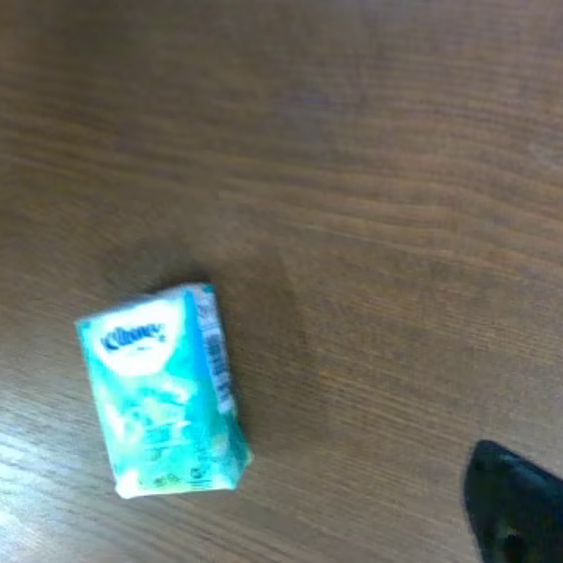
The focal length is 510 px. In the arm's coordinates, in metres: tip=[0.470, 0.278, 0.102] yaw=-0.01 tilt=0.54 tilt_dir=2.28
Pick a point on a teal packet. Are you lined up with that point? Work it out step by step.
Teal packet: pixel (150, 341)
Going straight down, the gripper lands at: (320, 361)
Error right in the picture ≈ -0.058 m
Error up in the picture ≈ 0.008 m
Picture right, in the arm's axes = (cos(yaw), sin(yaw)) = (cos(-0.01), sin(-0.01)) = (1.000, -0.010)
Picture up, in the arm's axes = (-sin(yaw), cos(yaw)) = (0.010, 1.000)
Move = error right * picture right + error up * picture up = -0.058 * (1.000, -0.010) + 0.008 * (0.010, 1.000) = (-0.058, 0.009) m
Goal = tip + move = (0.470, 0.278) + (-0.058, 0.009) = (0.412, 0.287) m
Length of the move = sqrt((-0.058)^2 + 0.009^2) = 0.059 m
Lined up (within 0.02 m)? 0.059 >= 0.02, so no
